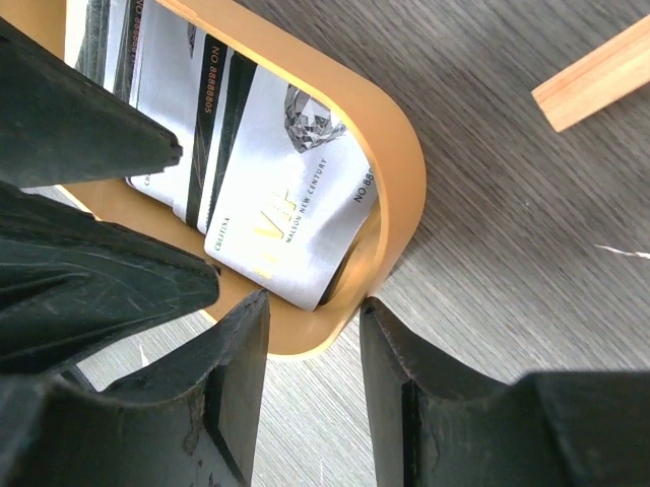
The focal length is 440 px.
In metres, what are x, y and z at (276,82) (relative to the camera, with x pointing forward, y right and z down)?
(0.145, -0.016, -0.053)

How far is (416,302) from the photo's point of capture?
6.78 inches

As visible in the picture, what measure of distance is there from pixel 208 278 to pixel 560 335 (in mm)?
117

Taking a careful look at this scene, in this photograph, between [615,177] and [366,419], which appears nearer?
[615,177]

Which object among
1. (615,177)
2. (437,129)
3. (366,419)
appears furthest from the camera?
(366,419)

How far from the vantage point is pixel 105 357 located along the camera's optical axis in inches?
13.19

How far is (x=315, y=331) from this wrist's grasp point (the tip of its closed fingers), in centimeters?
2.1

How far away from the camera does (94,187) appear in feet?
0.638

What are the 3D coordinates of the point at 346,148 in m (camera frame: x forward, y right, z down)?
(0.145, 0.007, -0.031)

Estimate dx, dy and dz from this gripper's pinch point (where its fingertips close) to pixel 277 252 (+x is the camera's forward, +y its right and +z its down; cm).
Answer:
(2.2, -1.4, -1.7)

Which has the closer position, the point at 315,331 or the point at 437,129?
the point at 437,129

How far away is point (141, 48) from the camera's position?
0.542ft

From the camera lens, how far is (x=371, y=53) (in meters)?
0.146

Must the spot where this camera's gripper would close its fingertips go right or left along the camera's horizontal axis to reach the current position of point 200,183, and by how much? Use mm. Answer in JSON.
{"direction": "left", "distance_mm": 45}

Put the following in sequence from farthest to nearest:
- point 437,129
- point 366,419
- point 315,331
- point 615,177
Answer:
1. point 366,419
2. point 315,331
3. point 437,129
4. point 615,177

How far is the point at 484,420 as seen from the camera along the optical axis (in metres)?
0.044

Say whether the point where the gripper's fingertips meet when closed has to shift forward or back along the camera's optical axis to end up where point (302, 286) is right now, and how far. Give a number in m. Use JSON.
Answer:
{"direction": "forward", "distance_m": 0.025}

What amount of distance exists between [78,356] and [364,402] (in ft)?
0.448

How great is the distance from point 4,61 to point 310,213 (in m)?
0.101

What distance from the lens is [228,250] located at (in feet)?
0.582

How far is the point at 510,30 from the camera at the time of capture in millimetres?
124

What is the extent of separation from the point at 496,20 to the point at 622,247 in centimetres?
7.5

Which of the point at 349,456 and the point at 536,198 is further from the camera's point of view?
the point at 349,456

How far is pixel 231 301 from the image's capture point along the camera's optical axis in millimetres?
177

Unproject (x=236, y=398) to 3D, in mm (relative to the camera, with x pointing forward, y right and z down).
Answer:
(88, -18, 31)

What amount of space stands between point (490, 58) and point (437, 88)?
17mm

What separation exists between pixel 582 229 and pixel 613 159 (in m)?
0.022
